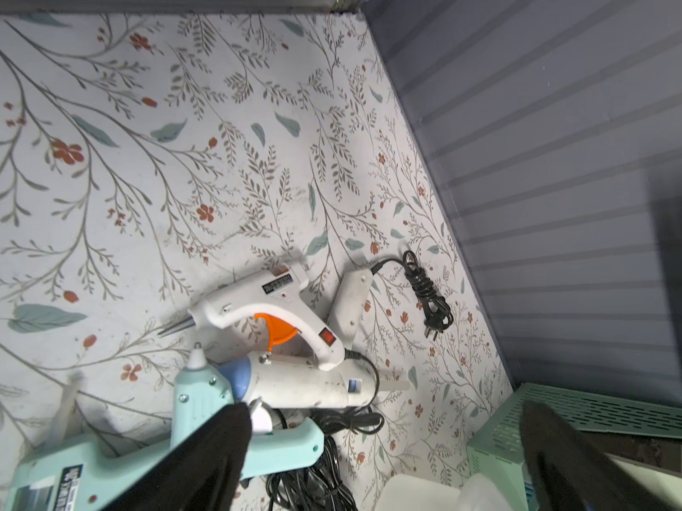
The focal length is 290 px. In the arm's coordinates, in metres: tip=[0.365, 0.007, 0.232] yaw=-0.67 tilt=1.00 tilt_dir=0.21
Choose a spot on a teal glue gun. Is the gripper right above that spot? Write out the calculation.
Teal glue gun: pixel (67, 477)
Spot straight below the gripper: (223, 370)
Error right in the picture ≈ -0.070 m
Error up in the picture ≈ -0.054 m
Picture right, in the arm's axes = (cos(yaw), sin(yaw)) = (cos(-0.67), sin(-0.67)) = (0.784, -0.621)
Picture up, in the arm's axes = (-sin(yaw), cos(yaw)) = (0.621, 0.784)
Move = error right × picture right + error up × picture up = -0.070 × (0.784, -0.621) + (-0.054) × (0.621, 0.784) = (-0.088, 0.001) m
Goal = tip + move = (0.365, 0.007) + (-0.088, 0.001) = (0.277, 0.008) m
Distance to move = √((-0.088)² + 0.001²) = 0.088 m
Lined up (within 0.02 m)? 0.088 ≥ 0.02, so no
